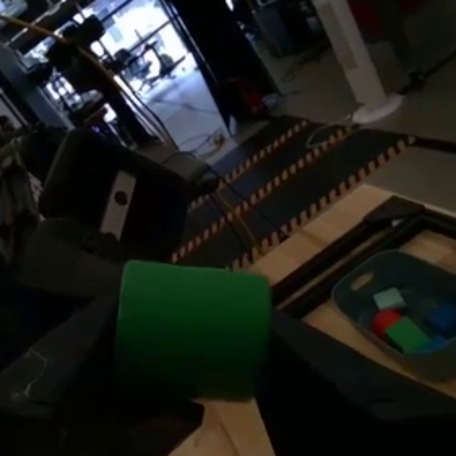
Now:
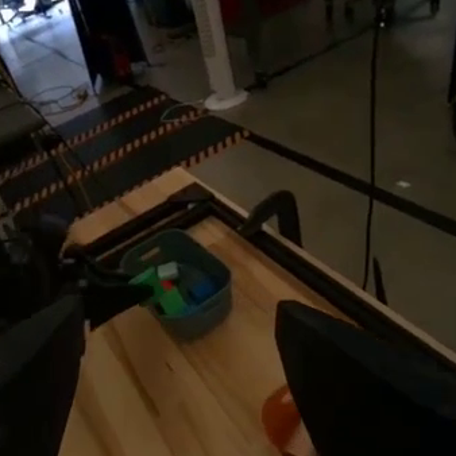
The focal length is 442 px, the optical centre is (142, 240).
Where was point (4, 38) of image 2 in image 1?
[139, 104]
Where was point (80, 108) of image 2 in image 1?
[219, 152]
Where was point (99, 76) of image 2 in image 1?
[232, 117]
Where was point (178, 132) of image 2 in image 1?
[329, 155]
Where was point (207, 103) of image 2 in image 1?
[355, 117]
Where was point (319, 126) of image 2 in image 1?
out of view
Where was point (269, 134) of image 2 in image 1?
[440, 134]
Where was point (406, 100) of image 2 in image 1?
out of view
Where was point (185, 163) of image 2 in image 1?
[344, 185]
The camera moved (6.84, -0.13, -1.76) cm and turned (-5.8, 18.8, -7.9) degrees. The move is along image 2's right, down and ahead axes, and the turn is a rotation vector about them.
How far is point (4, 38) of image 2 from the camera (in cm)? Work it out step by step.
Same point in image 1: (139, 104)
Lens distortion: small
Corrected for the turn = (139, 104) rotated by (5.8, -18.8, 7.9) degrees = (10, 35)
Parallax in x = 10 − 4 = 6 px, too small to triangulate
Depth by eye ≈ 489.1 cm
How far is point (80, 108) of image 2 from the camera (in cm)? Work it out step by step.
Same point in image 1: (219, 152)
Lens distortion: small
Corrected for the turn = (219, 152) rotated by (5.8, -18.8, 7.9) degrees = (88, 107)
Parallax in x = 88 − 80 = 8 px, too small to triangulate
Depth by eye ≈ 375.0 cm
